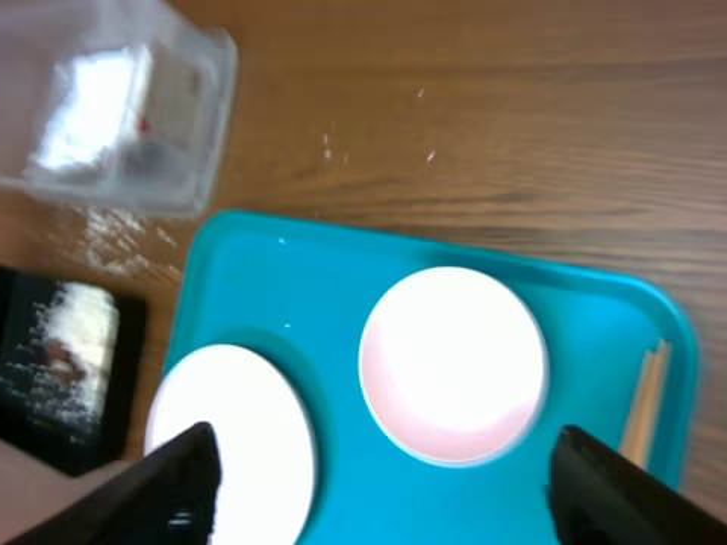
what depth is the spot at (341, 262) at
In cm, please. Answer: 39.9 centimetres
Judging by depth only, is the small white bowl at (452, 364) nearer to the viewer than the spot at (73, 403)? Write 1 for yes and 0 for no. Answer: 1
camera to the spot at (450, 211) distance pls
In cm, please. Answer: 36.1 centimetres
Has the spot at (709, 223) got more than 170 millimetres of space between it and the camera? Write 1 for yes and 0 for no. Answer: 1
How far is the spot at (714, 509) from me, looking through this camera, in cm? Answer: 26.4 centimetres
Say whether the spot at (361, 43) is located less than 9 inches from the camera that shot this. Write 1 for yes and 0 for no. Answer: 0
